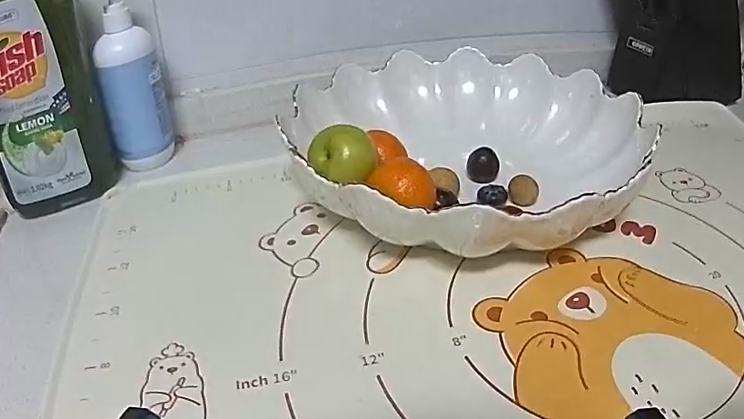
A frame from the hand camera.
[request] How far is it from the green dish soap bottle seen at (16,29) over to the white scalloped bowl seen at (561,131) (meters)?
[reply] 0.469 m
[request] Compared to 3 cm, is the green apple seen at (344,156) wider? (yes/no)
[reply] yes
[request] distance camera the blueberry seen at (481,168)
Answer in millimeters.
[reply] 421 mm
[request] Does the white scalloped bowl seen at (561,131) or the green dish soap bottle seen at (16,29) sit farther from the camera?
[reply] the white scalloped bowl
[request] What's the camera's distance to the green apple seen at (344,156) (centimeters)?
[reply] 35.8 cm
